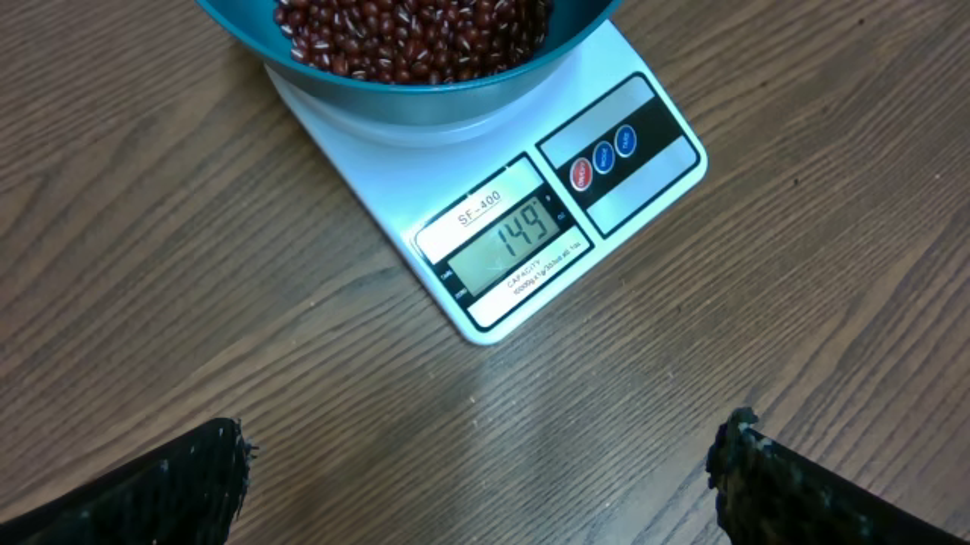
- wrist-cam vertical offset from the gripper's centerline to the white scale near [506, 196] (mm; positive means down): -4
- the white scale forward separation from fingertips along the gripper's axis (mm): 149
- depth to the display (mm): 227
